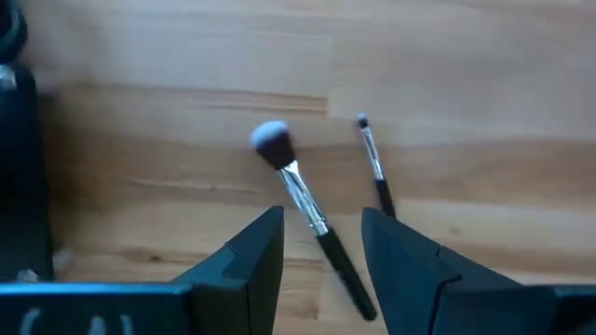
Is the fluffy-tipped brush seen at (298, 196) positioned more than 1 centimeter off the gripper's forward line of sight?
yep
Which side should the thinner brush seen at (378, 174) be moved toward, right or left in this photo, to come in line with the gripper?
left
